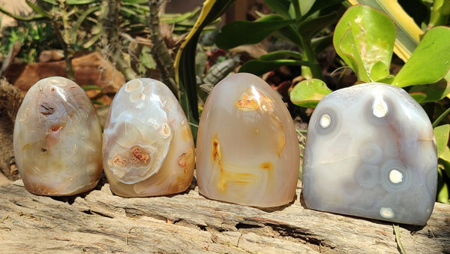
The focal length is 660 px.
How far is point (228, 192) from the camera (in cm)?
34.8
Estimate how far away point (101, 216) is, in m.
0.36
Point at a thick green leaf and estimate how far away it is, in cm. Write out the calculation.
Location: (250, 31)
Edge pixels: (216, 40), (295, 20)
Apparent size = √((295 - 216)² + (40 - 20)²) = 81 px
Real size ≈ 5.5 cm
Distance = focal length · real size / apparent size = 660 · 5.5 / 81 = 44.8 cm
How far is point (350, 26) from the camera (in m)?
0.38
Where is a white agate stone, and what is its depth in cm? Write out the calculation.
Location: (371, 155)
Edge pixels: (325, 98), (425, 222)
Apparent size = √((425 - 325)² + (222 - 98)²) = 159 px
Real size ≈ 8.0 cm
Distance = focal length · real size / apparent size = 660 · 8.0 / 159 = 33.2 cm
